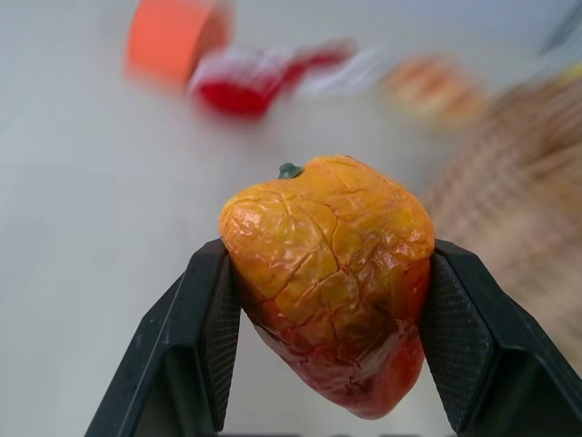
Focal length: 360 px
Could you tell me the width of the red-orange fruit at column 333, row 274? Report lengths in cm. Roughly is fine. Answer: 5 centimetres
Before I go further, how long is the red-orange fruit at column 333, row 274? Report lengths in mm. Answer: 67 millimetres
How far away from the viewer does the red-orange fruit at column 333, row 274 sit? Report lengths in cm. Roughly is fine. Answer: 7 centimetres
